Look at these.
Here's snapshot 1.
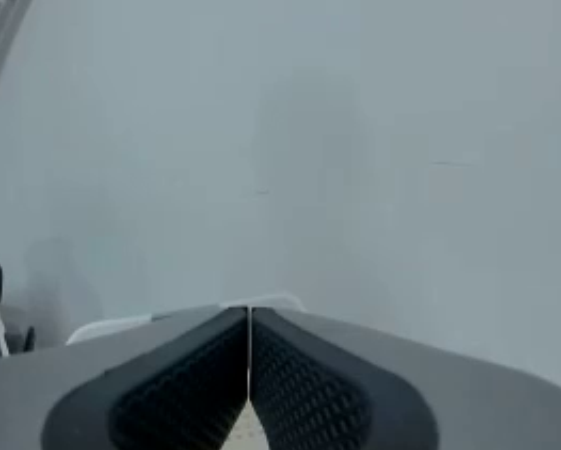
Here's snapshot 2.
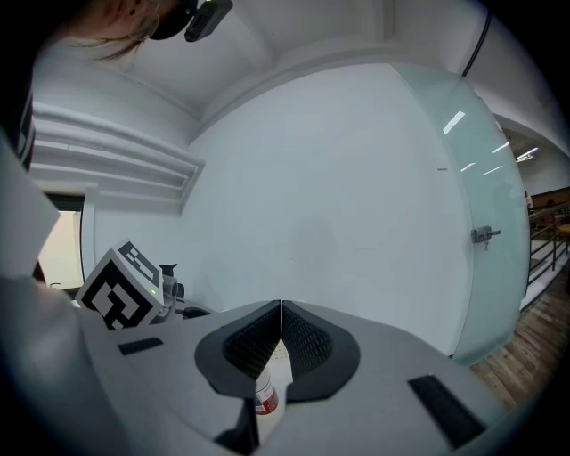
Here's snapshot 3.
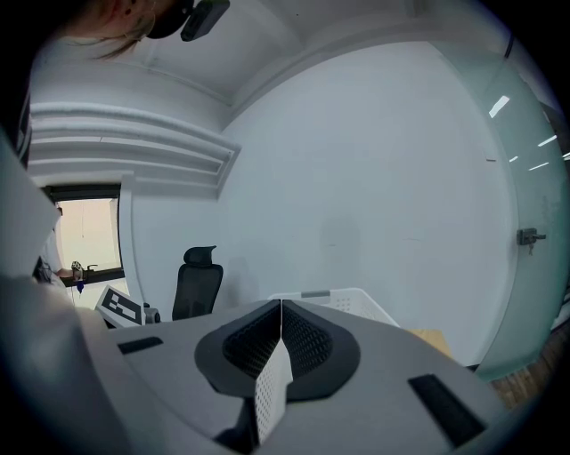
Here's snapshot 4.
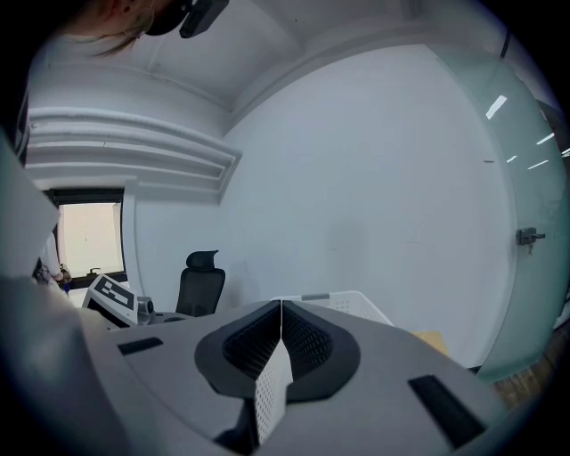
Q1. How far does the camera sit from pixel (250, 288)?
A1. 124.4 centimetres

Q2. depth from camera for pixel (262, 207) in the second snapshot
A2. 89.9 centimetres

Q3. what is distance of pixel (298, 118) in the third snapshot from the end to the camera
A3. 79.9 centimetres

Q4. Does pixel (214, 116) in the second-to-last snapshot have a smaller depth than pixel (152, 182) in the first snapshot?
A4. no

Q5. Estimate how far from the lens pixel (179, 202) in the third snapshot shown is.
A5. 115.9 centimetres

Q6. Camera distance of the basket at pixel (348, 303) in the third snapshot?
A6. 32.6 centimetres

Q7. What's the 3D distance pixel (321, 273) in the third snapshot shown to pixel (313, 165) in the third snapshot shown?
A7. 69.3 centimetres

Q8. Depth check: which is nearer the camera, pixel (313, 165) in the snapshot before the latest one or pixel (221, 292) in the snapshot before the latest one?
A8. pixel (313, 165) in the snapshot before the latest one

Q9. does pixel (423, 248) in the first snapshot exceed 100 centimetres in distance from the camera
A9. no

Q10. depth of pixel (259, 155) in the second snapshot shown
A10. 91.3 centimetres

